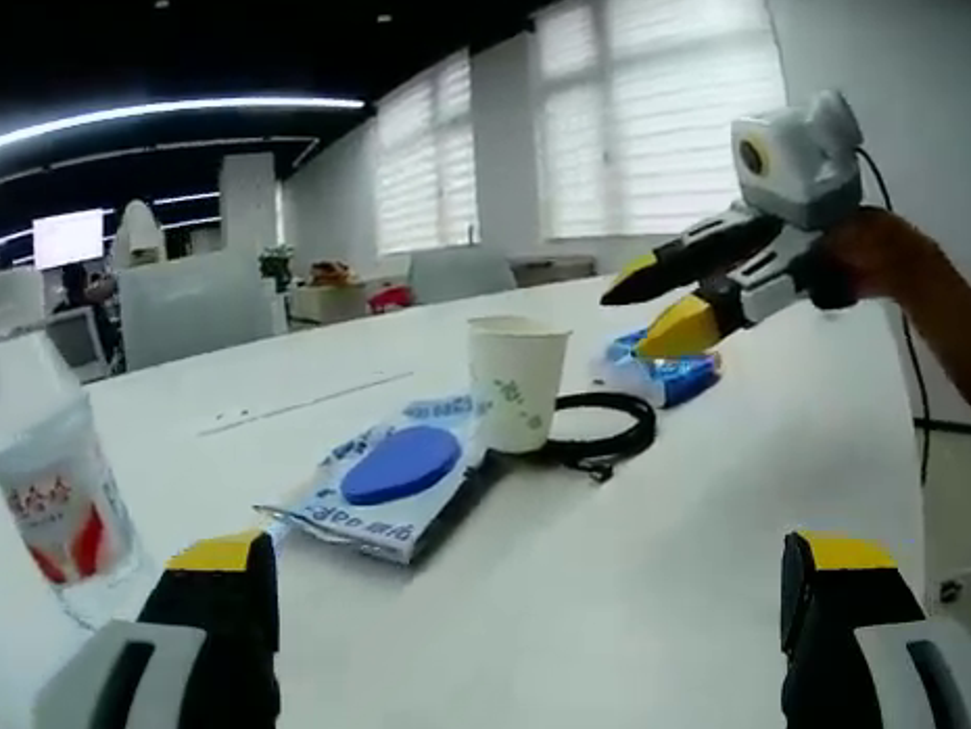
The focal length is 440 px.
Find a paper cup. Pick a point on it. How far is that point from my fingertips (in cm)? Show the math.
Where the fingertips would meet: at (532, 504), depth ≈ 12.4 cm
Paper cup: at (516, 356), depth ≈ 27.1 cm
Ahead = object depth − fingertip depth = 27.1 − 12.4 = 14.7 cm
Right of the fingertips ≈ -1.2 cm
Down from the fingertips ≈ -3.7 cm
Straight-line distance = √(ahead² + right² + down²) = √(14.7² + (-1.2)² + (-3.7)²) = 15.2 cm
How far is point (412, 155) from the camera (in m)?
3.80
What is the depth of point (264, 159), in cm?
450.0
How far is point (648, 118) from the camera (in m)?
2.37
